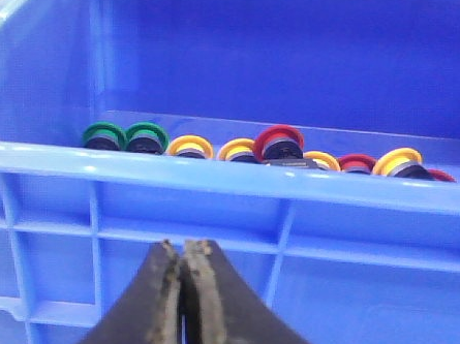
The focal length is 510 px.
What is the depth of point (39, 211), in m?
0.18
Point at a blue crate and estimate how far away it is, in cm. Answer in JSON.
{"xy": [159, 170], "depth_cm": 16.1}
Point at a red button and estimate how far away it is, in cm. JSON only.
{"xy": [278, 142], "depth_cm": 38.4}
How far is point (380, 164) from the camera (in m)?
0.38
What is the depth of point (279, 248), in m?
0.17
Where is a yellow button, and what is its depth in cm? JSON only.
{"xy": [188, 146], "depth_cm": 40.8}
